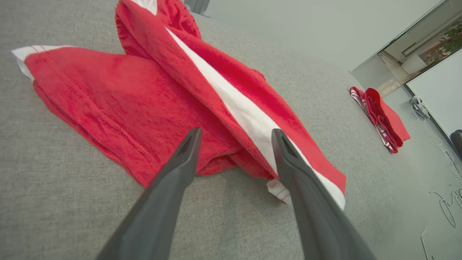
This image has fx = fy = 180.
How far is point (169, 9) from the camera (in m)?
0.133
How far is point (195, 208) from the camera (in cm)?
13.7
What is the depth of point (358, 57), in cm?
96.3
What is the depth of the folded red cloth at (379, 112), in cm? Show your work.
Real size: about 14.5 cm
Endpoints: (365, 91), (402, 146)
Apparent size = sqrt((402 - 365)^2 + (146 - 91)^2) = 66 px
Distance = focal length * real size / apparent size = 180 * 14.5 / 66 = 39.5 cm
